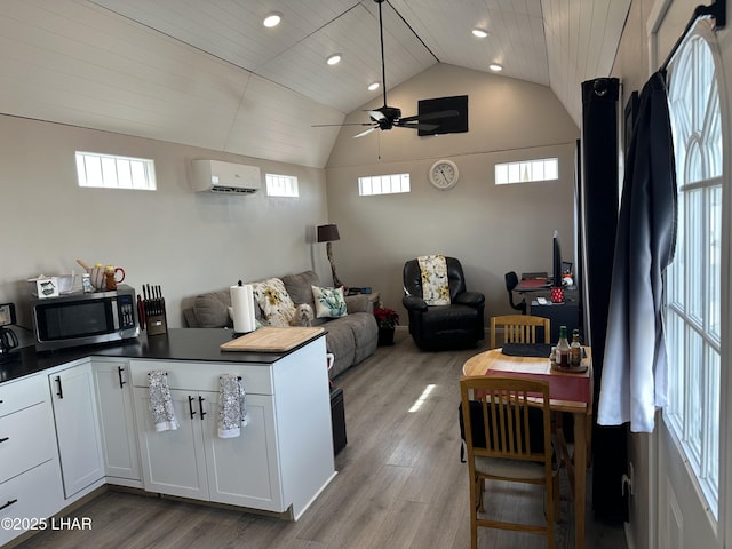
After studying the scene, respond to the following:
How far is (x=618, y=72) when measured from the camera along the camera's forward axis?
102 inches

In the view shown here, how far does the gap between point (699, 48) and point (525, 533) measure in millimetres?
2295

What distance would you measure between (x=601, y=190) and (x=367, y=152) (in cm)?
485

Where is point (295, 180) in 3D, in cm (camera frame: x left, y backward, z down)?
(93, -651, -125)

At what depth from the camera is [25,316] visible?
10.7 feet

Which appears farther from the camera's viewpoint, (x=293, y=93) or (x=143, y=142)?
(x=293, y=93)

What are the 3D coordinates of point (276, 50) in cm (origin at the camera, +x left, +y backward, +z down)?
(81, -443, -202)

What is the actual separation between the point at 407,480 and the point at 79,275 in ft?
9.03

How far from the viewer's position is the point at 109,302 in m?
3.24

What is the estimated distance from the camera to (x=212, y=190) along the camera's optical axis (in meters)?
4.83

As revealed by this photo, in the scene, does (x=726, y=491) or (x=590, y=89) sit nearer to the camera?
(x=726, y=491)

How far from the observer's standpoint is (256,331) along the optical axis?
10.3 ft

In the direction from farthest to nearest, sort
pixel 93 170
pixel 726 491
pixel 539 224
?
pixel 539 224
pixel 93 170
pixel 726 491

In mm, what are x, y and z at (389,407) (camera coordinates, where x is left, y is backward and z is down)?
(-205, -4289, 1163)

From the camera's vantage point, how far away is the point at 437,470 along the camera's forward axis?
3.18m

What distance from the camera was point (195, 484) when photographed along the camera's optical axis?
9.25 feet

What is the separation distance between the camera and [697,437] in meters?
1.42

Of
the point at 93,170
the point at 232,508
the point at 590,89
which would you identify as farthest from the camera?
the point at 93,170

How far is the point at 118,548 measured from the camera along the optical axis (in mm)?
2570

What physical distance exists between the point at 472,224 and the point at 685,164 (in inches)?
198

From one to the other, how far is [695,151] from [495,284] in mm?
5194

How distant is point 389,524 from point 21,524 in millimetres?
1934
